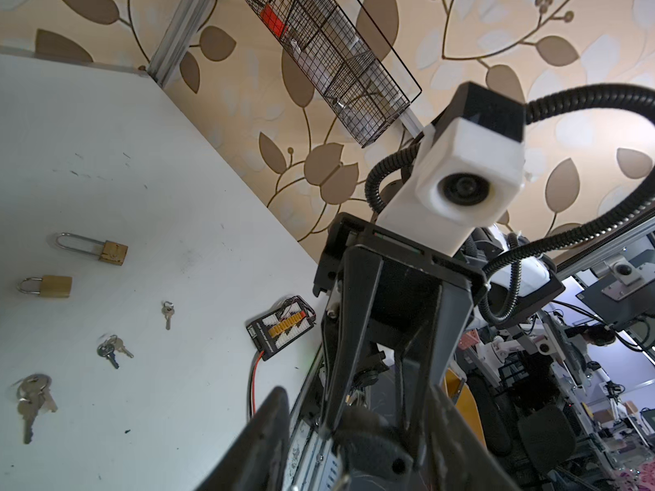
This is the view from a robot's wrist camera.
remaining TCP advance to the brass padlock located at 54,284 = 211 mm
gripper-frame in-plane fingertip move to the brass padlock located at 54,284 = 354 mm to the left, then 96 mm down
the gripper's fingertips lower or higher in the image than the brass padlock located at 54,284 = lower
